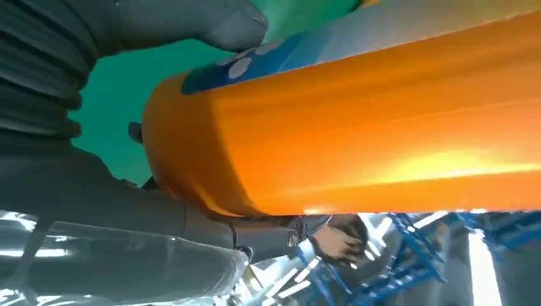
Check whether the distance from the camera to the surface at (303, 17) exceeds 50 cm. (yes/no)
no
